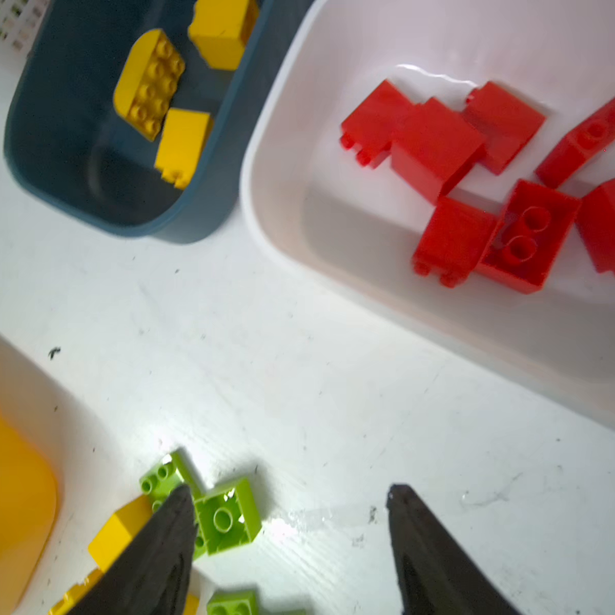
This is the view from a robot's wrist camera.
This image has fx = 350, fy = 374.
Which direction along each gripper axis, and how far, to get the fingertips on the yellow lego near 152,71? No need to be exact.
Move the gripper 10cm to the left, 12cm up and 24cm forward.
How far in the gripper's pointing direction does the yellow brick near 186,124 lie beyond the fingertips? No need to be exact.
20cm more.
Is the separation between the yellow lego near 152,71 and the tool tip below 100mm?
No.
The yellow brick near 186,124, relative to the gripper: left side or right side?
Going by the photo, left.
